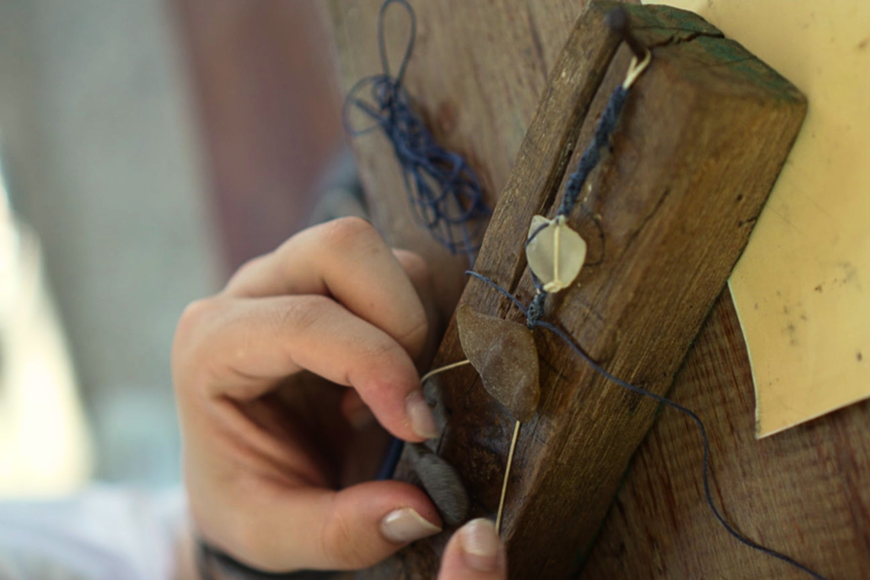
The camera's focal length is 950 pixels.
<question>Roughly how far is the brown sea glass piece @ (502, 359) from the white sea glass piece @ (554, 252) in the actual scene? In millimeters, please. Leave out the unit.</question>
<answer>29</answer>
<question>how much further is the surface at (425, 31) than the white sea glass piece @ (554, 252) from the cam
In millimeters, please. Leave out the unit.</question>
<answer>121</answer>
<question>Need the camera-distance difference: the surface at (484, 88) minus the brown sea glass piece @ (502, 359). In millimeters, please. Leave out the unit.</question>
<answer>84</answer>
